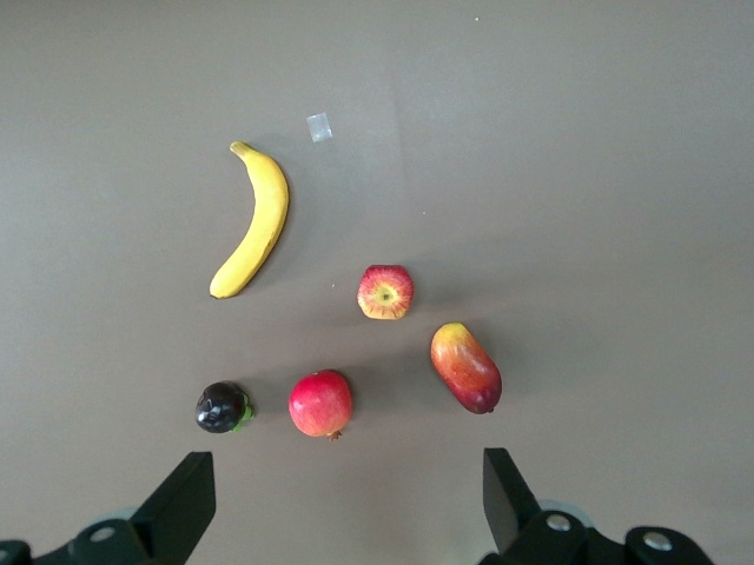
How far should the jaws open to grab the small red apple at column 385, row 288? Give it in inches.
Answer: Around 2.4 in, I'd say.
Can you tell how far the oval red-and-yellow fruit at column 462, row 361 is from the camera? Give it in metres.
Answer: The depth is 0.541 m.
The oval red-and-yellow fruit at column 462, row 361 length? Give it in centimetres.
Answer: I make the oval red-and-yellow fruit at column 462, row 361 about 11.5 cm.
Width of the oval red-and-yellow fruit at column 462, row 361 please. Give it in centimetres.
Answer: That'd be about 6.1 cm.
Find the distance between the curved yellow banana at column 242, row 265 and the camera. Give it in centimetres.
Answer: Somewhere near 53.9 cm.
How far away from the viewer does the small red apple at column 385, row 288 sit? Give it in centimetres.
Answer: About 51.6 cm from the camera.
